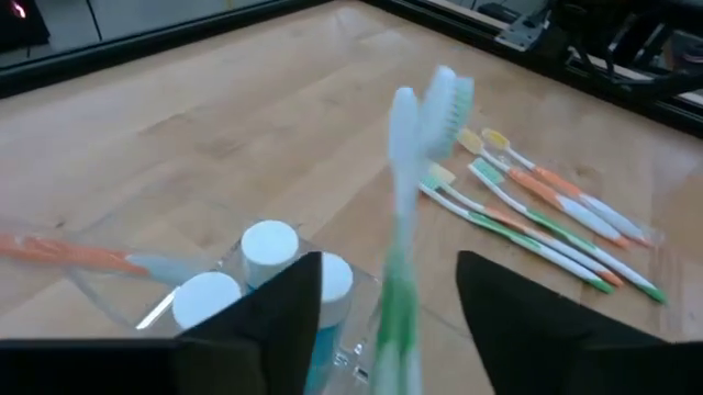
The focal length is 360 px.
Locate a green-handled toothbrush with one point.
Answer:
(398,219)

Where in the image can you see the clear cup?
[110, 288]

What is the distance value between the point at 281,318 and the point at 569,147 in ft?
1.450

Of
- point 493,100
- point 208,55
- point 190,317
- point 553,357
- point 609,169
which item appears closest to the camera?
point 553,357

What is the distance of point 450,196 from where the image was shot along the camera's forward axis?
31.9 centimetres

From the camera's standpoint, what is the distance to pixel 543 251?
0.925 feet

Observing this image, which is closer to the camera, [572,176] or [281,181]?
[281,181]

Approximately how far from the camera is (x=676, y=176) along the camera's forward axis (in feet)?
1.329

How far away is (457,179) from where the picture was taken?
0.336 metres

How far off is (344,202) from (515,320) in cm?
22.6

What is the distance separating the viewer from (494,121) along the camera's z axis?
424mm

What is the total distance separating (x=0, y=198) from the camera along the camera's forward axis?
0.808 ft

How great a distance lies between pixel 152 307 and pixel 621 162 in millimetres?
484

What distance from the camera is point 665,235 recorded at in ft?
1.083

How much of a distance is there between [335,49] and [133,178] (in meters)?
0.320

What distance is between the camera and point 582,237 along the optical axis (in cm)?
31.0

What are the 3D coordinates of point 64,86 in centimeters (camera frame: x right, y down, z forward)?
(-28.2, -11.2, 34.2)

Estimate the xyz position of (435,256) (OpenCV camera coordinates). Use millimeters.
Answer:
(62, 42, 272)

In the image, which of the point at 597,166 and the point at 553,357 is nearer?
the point at 553,357
